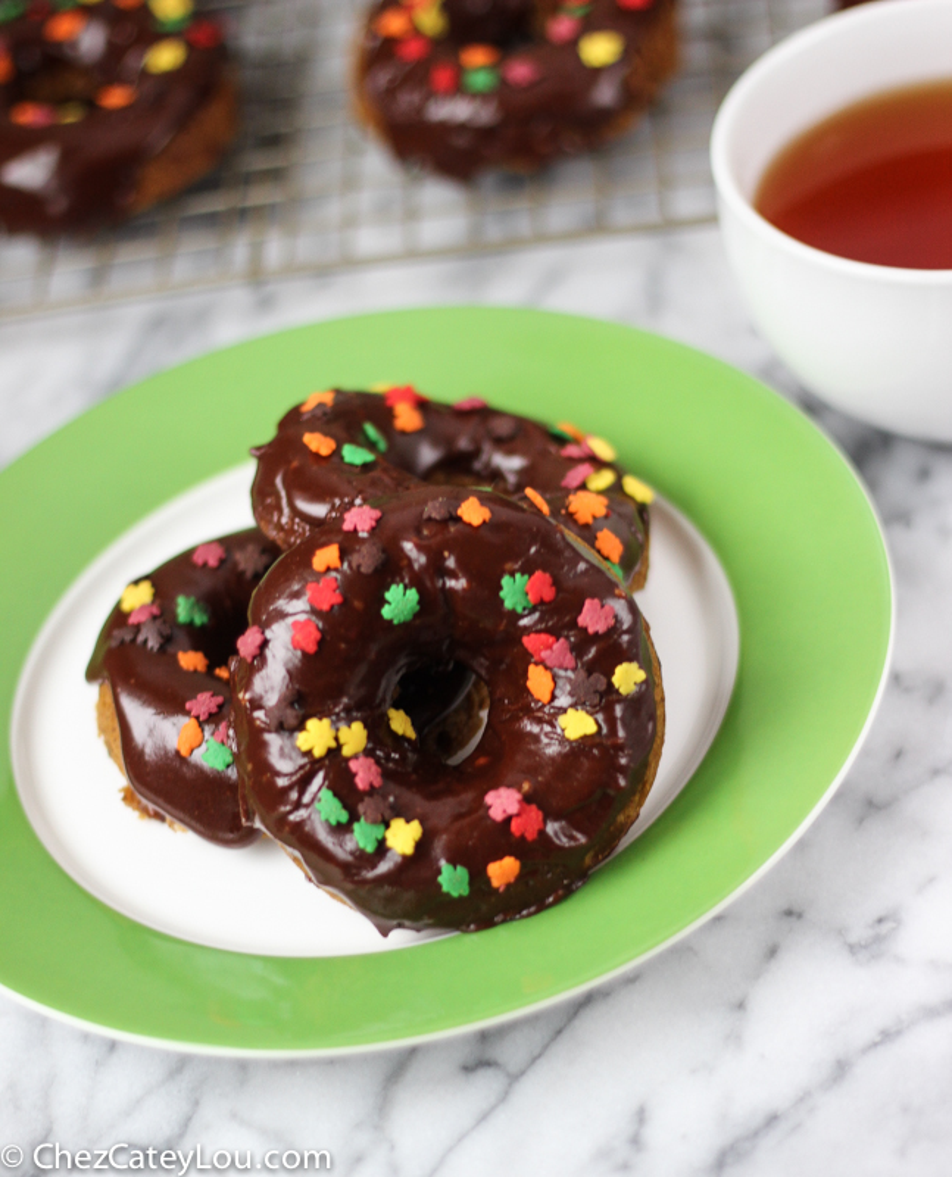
How far off is the baked pumpkin donut near (378,739) from whoever took this picture? Use cm. Tell me briefly.
Answer: From the lens, the baked pumpkin donut near (378,739) is about 31.6 centimeters away.
i need the depth for point (390,347)
Use cm. Tell me briefly.
Answer: Measured from the camera, point (390,347) is 41.0 centimeters away.
Guess how far point (0,695) is from the lens. Use cm. Tell me briefly.
Answer: The camera sees point (0,695) at a depth of 36.2 centimeters.
Of point (218,514) and point (759,693), which sits deeper in the scene? Tell me briefly.
Answer: For point (218,514) versus point (759,693), the deeper object is point (218,514).
From the baked pumpkin donut near (378,739), how far is point (218,514)? Use cm. Tell me briefly.
Answer: A string stretched from the baked pumpkin donut near (378,739) to point (218,514) would measure 9.8 centimeters.
